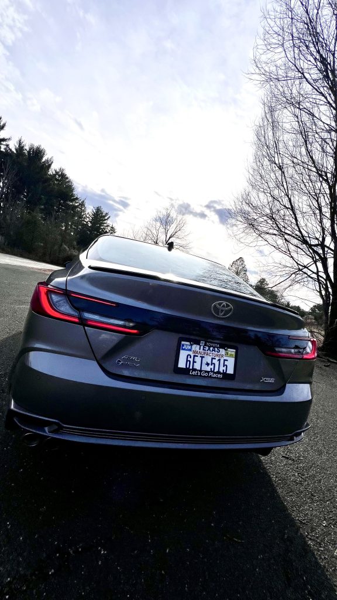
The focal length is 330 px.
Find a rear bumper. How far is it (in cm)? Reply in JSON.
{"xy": [146, 408], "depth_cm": 174.0}
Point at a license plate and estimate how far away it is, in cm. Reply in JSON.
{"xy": [206, 358], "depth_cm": 185.6}
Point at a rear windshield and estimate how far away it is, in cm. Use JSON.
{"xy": [167, 263], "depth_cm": 250.4}
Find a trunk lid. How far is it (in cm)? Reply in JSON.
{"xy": [179, 326], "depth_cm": 181.3}
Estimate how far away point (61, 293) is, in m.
1.812
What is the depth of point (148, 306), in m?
1.785
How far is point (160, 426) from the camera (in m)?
1.772
